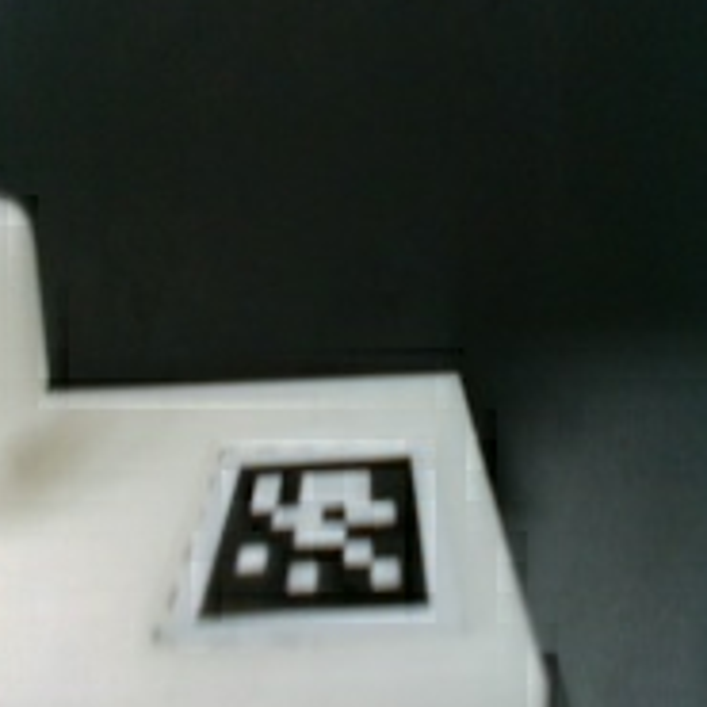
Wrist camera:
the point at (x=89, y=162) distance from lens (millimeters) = 84
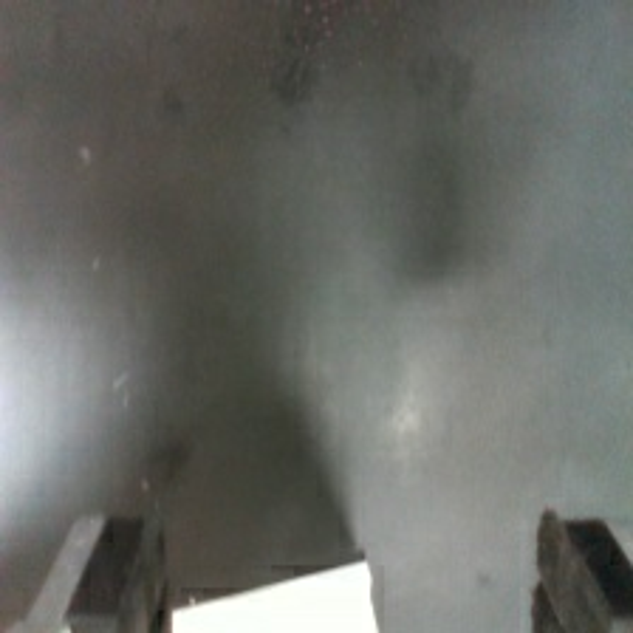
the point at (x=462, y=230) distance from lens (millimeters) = 104
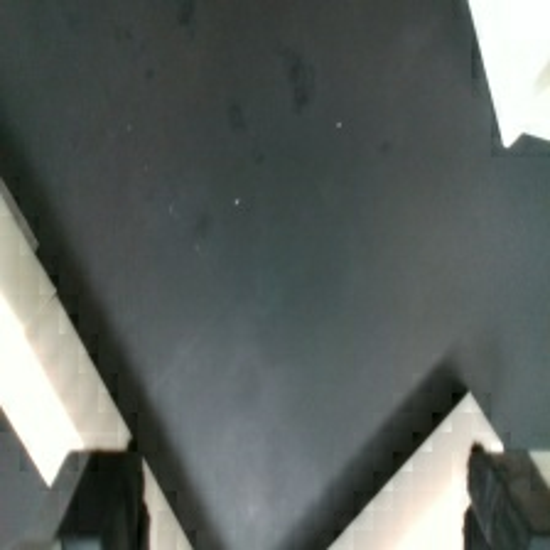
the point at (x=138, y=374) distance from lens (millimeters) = 199
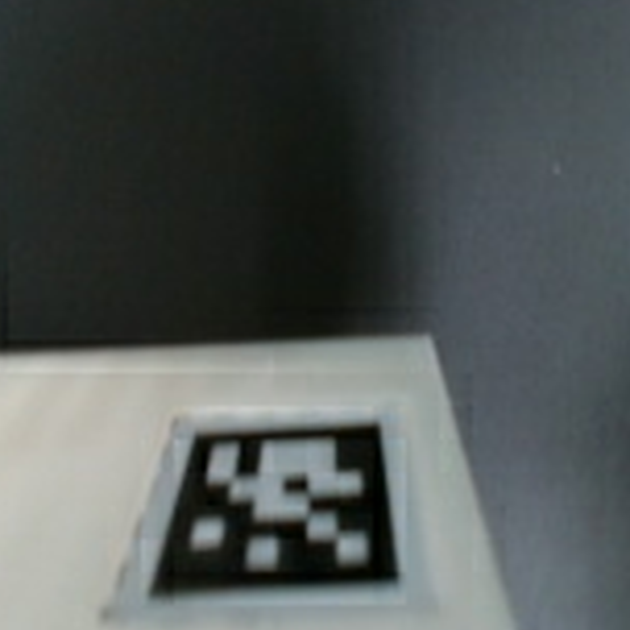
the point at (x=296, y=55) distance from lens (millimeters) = 96
